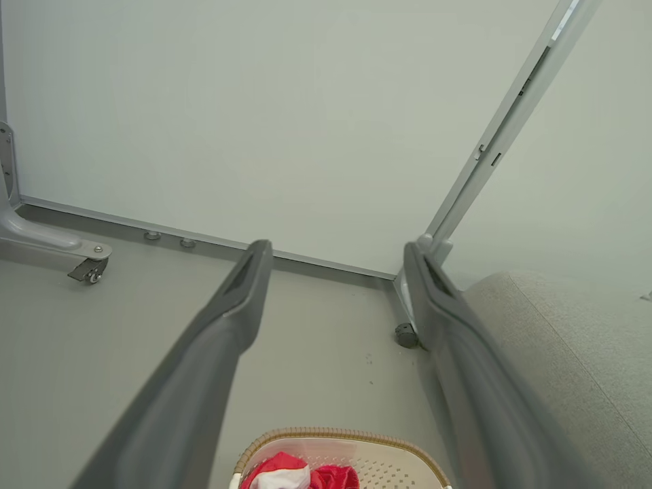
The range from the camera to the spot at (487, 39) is 68.8 centimeters.
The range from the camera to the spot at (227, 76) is 67.0 centimeters.
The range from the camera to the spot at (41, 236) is 65.9 centimeters.
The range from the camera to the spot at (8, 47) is 58.8 centimeters.
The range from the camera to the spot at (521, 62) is 72.3 centimeters.
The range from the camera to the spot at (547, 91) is 75.8 centimeters.
